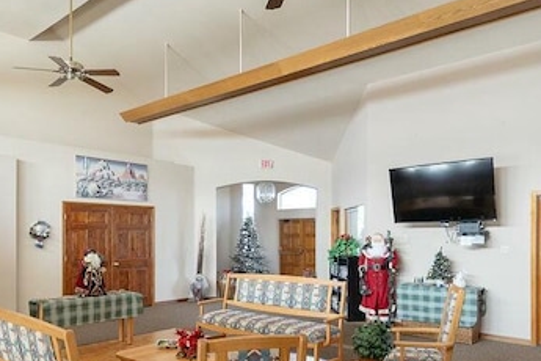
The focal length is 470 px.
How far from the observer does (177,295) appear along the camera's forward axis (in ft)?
31.9

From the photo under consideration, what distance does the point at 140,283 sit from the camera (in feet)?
30.0

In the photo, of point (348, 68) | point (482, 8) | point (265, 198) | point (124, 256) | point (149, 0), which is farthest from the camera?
point (265, 198)

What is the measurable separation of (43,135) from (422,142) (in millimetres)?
6150

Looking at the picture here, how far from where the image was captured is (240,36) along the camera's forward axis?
633 centimetres

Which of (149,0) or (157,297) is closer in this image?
(149,0)

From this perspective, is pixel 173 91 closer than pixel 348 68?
No

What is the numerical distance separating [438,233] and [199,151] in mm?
5357

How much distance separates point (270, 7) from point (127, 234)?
6.20 m

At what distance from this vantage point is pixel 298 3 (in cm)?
579

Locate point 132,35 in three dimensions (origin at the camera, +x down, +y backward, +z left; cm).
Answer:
(-205, -688, 198)

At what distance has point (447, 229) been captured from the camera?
6.68 meters

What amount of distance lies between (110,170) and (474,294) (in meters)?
6.52

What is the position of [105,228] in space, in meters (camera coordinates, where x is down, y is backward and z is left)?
(0.91, -8.72, 3.09)

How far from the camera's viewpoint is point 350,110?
8.24m

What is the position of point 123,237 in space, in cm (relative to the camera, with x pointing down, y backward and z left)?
(111, -894, 284)

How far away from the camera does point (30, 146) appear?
7.81 m

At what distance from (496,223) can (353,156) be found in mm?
2635

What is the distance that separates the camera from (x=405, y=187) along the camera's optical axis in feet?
22.4

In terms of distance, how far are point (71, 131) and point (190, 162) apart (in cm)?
263

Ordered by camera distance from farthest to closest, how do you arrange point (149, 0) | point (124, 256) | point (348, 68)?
point (124, 256)
point (348, 68)
point (149, 0)

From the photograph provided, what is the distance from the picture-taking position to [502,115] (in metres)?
6.34

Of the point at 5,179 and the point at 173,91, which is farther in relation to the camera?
the point at 173,91
